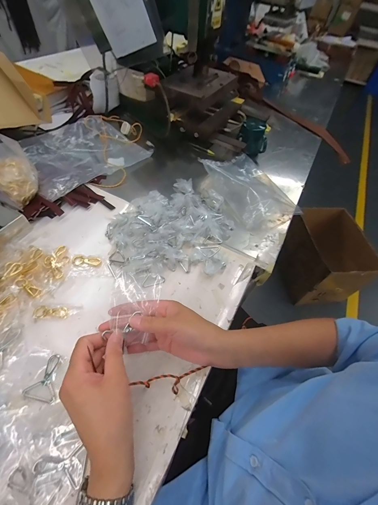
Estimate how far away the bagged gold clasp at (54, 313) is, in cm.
42.7
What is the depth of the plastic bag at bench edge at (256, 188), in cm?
68.2
